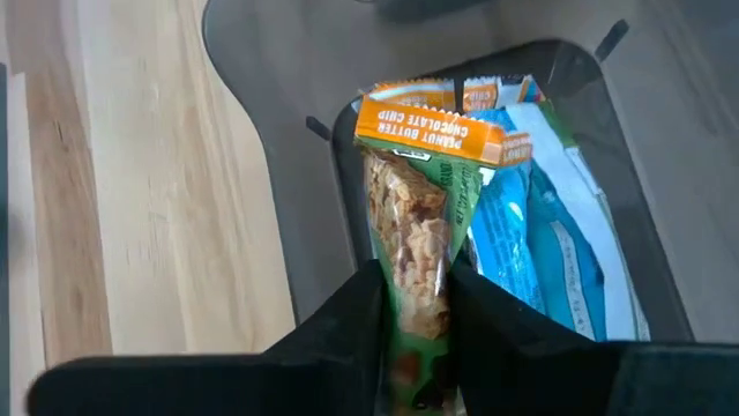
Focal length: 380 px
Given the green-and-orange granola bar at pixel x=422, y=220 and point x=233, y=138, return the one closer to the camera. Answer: Should be the green-and-orange granola bar at pixel x=422, y=220.
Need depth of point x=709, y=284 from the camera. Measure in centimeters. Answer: It's about 14.0 cm away.
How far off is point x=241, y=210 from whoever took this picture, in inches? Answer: Roughly 7.5 in from the viewpoint.
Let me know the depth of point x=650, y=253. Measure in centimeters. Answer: 14.7 cm or so.
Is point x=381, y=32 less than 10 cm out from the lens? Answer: No.
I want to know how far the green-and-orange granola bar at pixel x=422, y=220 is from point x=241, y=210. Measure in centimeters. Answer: Approximately 12.9 cm.
